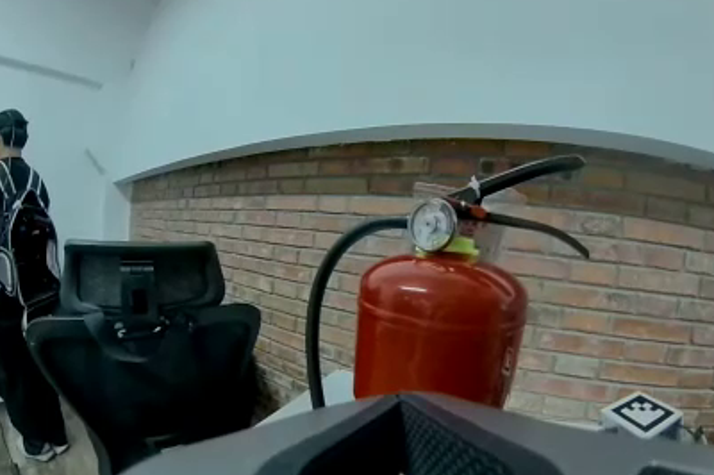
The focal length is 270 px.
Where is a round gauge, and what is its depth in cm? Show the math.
Location: (431, 225)
Opposite edges: (432, 200), (432, 250)
Span in the image = 250 - 200 = 50 px
Real span: about 3.5 cm
Distance = focal length * real span / span in the image = 270 * 3.5 / 50 = 18.9 cm
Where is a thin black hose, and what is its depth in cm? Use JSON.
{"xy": [375, 225], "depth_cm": 23.5}
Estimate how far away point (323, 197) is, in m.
0.822
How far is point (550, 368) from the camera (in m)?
0.601
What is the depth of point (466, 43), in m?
0.499
